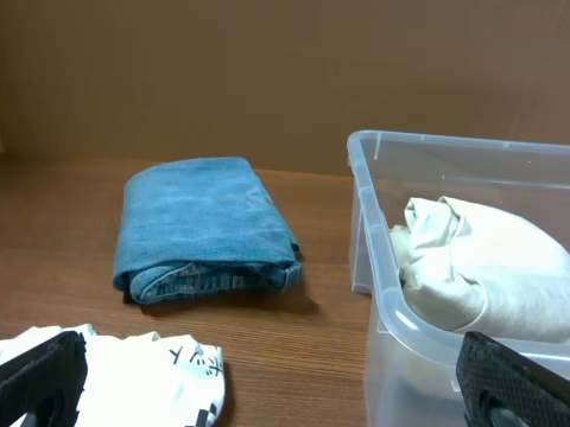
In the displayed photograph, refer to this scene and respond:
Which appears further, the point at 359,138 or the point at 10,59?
the point at 10,59

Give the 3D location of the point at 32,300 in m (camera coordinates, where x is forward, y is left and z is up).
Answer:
(0.337, 0.226, -0.078)

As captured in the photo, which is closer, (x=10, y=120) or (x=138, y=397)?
(x=138, y=397)

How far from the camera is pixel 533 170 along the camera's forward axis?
0.38 m

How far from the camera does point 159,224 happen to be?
1.236ft

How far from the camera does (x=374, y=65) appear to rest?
1.752ft

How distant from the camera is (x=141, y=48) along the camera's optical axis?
54.6 centimetres

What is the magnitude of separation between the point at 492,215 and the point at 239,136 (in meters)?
0.38

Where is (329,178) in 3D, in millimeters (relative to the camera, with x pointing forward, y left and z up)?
(607, -69, 55)

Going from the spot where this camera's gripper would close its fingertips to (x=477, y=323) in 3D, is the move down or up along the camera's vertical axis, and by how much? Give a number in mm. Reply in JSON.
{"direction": "down", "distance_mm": 33}

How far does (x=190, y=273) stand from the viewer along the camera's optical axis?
330 mm

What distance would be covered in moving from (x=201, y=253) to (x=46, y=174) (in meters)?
0.38

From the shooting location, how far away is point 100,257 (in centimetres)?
39.8

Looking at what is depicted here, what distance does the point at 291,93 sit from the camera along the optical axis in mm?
561

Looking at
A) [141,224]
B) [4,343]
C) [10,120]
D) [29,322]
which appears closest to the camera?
[4,343]

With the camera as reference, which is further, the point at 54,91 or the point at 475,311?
the point at 54,91

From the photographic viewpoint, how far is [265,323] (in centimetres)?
33.4

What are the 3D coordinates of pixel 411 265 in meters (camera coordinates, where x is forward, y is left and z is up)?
(0.304, -0.099, -0.040)

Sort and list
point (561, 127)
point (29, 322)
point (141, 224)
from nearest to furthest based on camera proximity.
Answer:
point (29, 322) < point (141, 224) < point (561, 127)

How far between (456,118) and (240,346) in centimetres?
45.1

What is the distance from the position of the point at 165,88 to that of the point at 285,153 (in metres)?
0.20

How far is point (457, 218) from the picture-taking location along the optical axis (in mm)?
358

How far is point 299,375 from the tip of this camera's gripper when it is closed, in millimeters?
213

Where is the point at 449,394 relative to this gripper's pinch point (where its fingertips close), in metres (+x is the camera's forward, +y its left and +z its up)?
(0.085, -0.080, -0.050)

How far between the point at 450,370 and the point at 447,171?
260 mm

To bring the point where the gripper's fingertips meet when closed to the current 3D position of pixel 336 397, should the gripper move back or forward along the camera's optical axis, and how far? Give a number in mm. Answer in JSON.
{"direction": "forward", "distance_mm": 180}

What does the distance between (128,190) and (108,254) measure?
0.09 meters
